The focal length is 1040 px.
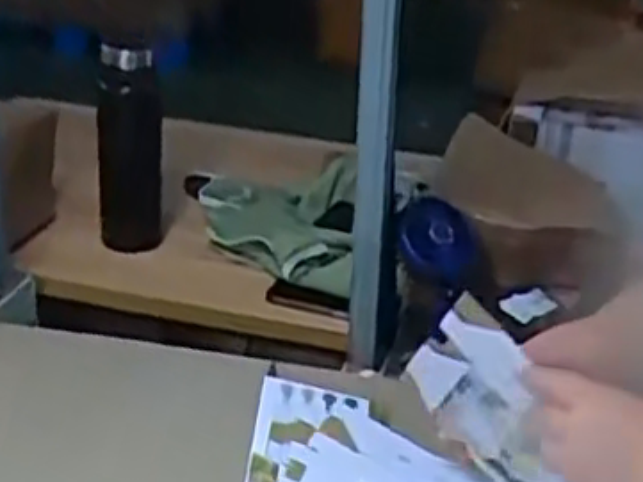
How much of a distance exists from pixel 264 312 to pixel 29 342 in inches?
10.82

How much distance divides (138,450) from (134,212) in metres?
0.334

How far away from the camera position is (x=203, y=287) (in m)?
1.266

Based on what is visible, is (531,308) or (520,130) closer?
(531,308)

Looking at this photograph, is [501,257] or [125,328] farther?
[125,328]

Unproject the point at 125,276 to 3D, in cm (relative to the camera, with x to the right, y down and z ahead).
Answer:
(-24.1, 4.4, 126.9)

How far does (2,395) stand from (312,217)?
47.2 centimetres

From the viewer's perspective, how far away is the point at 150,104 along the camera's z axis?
4.001ft

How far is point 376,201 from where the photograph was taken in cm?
101.6

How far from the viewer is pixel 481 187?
130.0cm

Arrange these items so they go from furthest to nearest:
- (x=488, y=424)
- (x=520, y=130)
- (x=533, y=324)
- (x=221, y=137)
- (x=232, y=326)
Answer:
(x=221, y=137) → (x=520, y=130) → (x=232, y=326) → (x=533, y=324) → (x=488, y=424)

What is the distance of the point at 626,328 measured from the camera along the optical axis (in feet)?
2.597

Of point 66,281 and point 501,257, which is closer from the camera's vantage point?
point 501,257

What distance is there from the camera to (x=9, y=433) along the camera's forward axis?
106.5 cm

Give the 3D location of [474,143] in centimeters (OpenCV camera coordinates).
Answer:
(18.1, -11.6, 123.4)

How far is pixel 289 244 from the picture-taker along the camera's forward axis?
1246 millimetres

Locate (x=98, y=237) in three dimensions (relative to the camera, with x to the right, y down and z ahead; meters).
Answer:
(-0.278, -0.004, 1.290)

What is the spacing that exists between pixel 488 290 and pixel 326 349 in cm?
22.4

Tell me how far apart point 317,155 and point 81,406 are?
1.941 ft

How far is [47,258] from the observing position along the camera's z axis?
1.277 meters

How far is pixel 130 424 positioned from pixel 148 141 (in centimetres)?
37.2

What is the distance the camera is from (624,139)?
132.3 centimetres

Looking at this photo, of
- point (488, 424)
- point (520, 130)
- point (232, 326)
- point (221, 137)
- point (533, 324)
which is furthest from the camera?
point (221, 137)
